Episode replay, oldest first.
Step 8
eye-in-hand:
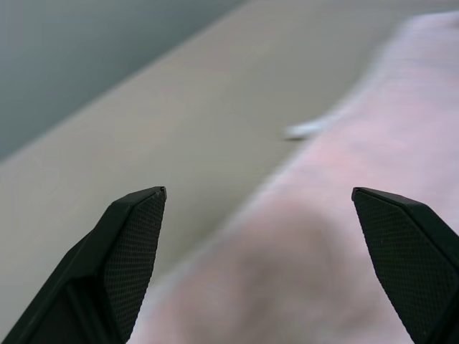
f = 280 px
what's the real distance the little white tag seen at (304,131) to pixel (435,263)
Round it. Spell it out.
twenty centimetres
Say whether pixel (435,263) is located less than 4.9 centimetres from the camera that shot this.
no
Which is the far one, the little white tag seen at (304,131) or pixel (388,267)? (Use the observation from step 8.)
the little white tag seen at (304,131)
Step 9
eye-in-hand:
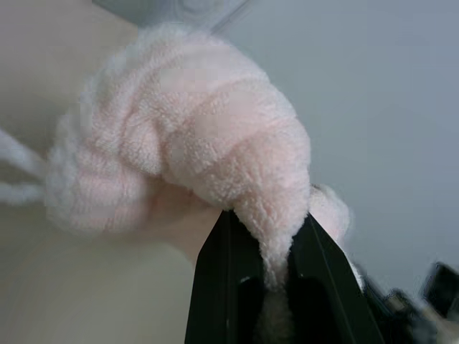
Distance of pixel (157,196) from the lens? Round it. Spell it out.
eleven centimetres
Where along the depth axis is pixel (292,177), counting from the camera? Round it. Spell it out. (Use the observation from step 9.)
seven centimetres
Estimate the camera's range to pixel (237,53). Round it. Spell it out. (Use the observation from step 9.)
nine centimetres
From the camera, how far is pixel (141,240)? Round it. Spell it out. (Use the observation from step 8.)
eight centimetres
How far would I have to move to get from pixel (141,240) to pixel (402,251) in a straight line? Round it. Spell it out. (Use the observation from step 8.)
seven centimetres
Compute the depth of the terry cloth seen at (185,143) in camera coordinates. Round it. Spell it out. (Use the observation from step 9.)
seven centimetres
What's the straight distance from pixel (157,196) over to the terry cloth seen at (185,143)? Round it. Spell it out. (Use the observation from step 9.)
four centimetres
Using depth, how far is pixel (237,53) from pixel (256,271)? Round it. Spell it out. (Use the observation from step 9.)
six centimetres
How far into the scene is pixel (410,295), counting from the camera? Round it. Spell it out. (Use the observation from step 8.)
seven centimetres
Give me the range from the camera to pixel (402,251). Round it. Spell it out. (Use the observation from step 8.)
eight centimetres
